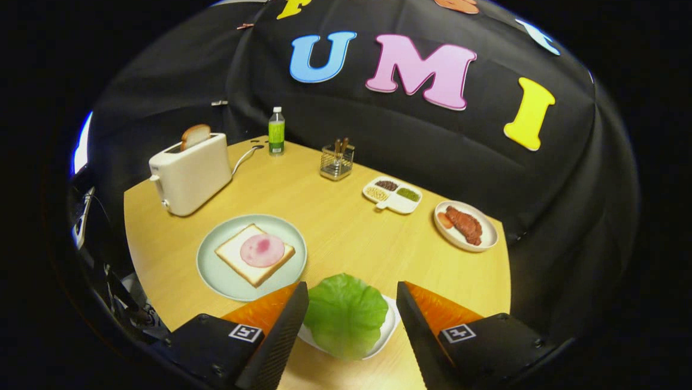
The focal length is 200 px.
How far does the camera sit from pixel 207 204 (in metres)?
0.432

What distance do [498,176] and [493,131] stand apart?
187mm

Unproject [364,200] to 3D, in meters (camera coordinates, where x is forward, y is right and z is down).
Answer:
(0.534, 0.051, 0.018)

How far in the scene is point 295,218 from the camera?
441mm

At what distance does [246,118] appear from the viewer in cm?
94.3

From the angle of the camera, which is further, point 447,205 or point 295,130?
point 295,130

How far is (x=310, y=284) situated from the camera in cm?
29.5

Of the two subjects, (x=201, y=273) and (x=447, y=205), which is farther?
(x=447, y=205)

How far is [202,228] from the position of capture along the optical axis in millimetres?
359

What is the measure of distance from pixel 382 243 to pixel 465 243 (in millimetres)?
199

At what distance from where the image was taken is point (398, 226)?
452mm

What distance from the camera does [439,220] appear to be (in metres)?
0.463

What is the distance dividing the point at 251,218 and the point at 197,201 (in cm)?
17.5

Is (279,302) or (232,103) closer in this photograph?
(279,302)

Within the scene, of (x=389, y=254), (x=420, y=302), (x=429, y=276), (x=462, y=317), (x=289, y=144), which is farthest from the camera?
(x=289, y=144)

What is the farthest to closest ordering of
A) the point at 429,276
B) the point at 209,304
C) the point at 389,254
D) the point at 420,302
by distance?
the point at 389,254
the point at 429,276
the point at 209,304
the point at 420,302

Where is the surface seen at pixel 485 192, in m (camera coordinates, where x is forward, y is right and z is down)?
(0.590, 0.509, -0.019)

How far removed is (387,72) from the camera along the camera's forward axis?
21.75 inches

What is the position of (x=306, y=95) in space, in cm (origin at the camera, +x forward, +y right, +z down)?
(73.9, -17.7, -49.7)

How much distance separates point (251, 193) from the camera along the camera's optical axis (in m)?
0.503

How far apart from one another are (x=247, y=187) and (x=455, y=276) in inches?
23.25

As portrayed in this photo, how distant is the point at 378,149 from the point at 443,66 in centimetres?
43.8

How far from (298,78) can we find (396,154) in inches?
23.04
